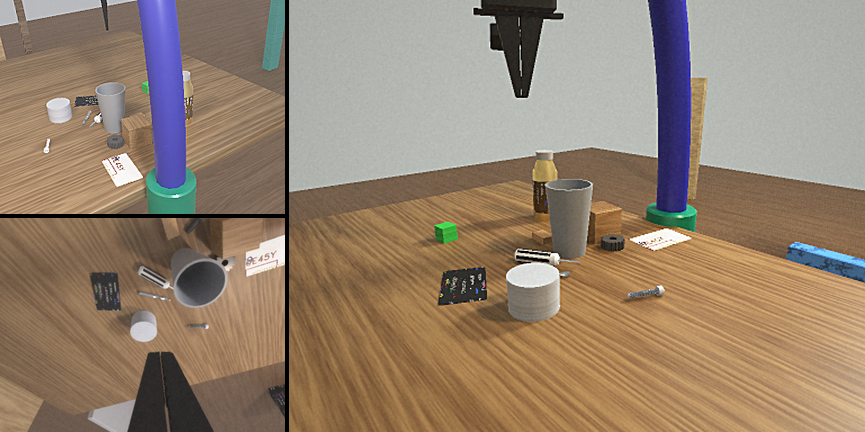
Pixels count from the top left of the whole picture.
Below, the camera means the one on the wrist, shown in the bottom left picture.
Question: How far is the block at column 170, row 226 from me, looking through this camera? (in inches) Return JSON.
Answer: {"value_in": 9.0}

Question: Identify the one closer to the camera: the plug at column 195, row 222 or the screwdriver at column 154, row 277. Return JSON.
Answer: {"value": "plug"}

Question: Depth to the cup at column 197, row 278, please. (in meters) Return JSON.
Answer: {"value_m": 0.253}

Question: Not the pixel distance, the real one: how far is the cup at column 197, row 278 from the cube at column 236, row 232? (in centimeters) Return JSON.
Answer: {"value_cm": 7.8}

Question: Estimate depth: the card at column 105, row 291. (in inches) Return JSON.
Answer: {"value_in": 12.2}

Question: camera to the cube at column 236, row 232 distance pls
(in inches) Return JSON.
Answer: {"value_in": 7.8}

